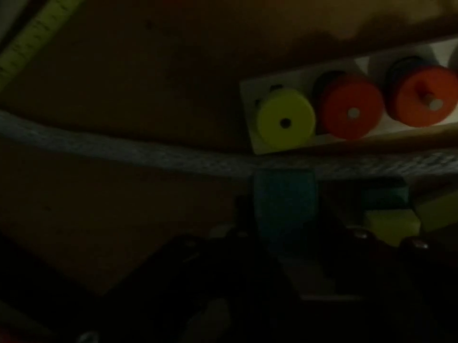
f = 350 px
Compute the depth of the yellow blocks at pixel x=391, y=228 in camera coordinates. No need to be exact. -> Approximately 246 millimetres
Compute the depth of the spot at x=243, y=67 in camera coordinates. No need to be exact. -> Approximately 240 millimetres
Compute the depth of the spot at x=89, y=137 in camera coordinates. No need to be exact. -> Approximately 264 millimetres
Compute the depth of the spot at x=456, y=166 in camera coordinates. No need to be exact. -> Approximately 249 millimetres
